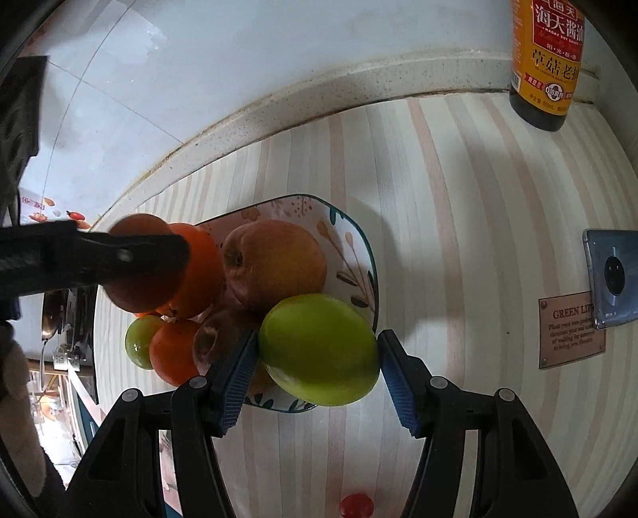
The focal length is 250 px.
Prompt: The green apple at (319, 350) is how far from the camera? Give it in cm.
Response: The green apple at (319, 350) sits about 9.7 cm away.

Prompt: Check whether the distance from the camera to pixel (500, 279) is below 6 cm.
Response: No

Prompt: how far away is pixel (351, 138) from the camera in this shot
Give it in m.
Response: About 0.205 m from the camera.

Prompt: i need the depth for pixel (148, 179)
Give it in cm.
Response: About 30.8 cm.

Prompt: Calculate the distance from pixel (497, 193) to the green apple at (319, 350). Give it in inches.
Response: Somewhere around 6.5 in.

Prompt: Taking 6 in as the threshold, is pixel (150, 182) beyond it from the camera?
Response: Yes

